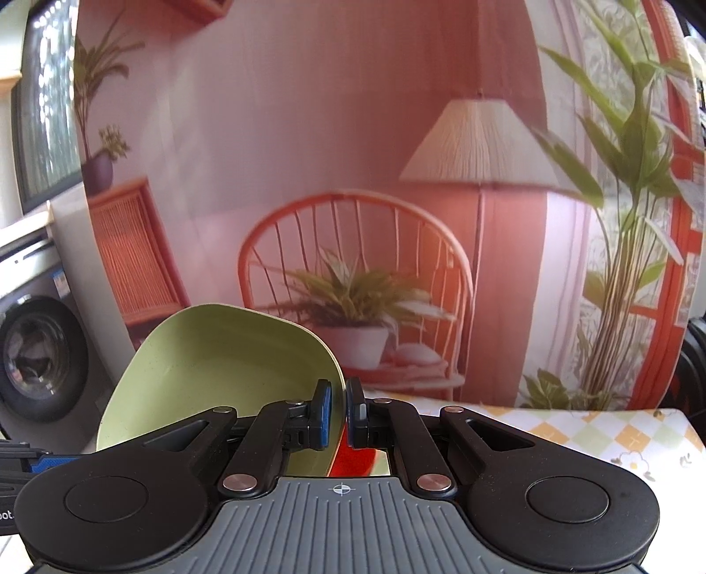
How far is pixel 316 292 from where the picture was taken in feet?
1.92

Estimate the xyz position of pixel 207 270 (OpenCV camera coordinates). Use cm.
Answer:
(-25.0, -7.2, 59.5)

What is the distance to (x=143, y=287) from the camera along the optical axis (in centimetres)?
64.1

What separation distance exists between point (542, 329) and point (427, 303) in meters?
0.22

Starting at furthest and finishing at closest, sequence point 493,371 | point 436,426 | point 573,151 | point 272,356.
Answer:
point 493,371 → point 573,151 → point 272,356 → point 436,426

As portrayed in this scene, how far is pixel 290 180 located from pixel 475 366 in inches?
18.52

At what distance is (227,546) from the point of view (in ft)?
0.13

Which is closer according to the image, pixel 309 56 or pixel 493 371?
pixel 309 56

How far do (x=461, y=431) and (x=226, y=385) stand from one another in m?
0.14

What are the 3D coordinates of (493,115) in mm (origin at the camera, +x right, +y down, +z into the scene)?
(217, -270, 369)

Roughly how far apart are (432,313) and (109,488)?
21.90 inches

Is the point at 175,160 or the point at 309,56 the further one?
the point at 175,160

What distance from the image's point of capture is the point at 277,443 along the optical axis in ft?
0.24

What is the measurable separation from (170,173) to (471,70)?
0.52 metres

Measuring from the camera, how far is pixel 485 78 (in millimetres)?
344

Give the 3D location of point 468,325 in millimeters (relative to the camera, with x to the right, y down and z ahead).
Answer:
(230, 30, 555)

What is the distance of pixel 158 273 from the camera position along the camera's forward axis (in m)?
0.62

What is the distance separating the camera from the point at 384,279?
0.55 metres

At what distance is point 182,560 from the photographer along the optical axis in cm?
3.4

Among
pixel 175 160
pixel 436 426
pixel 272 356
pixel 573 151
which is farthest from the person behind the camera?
pixel 175 160

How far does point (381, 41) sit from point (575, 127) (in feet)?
1.02

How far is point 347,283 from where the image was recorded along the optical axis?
1.854 feet

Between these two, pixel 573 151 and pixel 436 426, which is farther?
pixel 573 151
